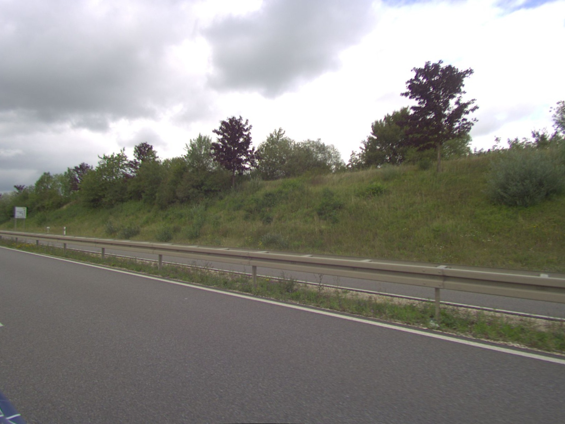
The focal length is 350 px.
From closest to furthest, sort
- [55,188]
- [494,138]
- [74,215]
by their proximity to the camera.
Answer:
[494,138]
[74,215]
[55,188]

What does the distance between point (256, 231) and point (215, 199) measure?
12.5 m

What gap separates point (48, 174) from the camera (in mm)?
72246

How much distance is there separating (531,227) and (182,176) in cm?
3464

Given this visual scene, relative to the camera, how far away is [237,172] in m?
40.4

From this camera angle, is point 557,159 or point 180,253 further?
point 557,159

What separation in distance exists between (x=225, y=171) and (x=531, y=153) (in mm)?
27745

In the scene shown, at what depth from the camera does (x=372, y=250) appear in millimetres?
19961

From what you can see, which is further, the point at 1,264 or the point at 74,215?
the point at 74,215

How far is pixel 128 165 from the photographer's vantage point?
49.7m

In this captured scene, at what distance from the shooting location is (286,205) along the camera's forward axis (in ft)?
95.5

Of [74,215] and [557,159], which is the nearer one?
[557,159]

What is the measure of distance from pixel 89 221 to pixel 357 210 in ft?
140

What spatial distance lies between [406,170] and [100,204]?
149 feet

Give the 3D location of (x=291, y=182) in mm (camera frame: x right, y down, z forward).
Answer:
(853, -2696, 33057)

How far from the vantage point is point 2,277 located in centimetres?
864

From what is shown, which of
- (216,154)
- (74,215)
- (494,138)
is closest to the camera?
(494,138)

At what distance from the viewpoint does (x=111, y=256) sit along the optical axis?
1414cm

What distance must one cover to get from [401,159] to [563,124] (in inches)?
505

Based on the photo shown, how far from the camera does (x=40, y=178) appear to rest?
71.4 m

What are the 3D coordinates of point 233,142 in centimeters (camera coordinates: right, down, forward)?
(-527, -718, 3732)

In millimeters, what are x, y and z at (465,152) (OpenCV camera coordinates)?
(15741, -4977, 31330)

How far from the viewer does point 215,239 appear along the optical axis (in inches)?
1129
